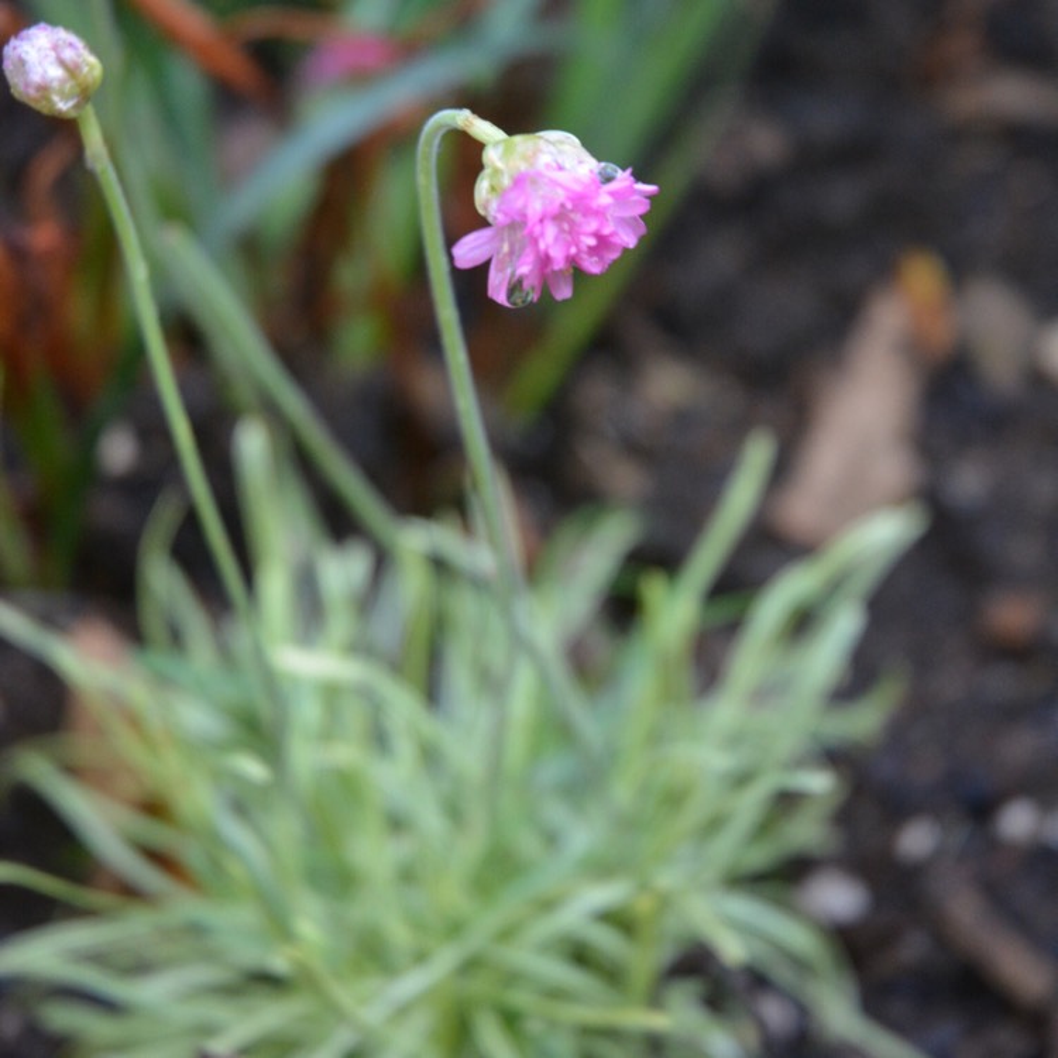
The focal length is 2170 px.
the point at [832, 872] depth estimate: 36.5 centimeters
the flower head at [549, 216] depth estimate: 21.3 centimeters
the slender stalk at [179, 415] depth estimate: 24.9 centimeters
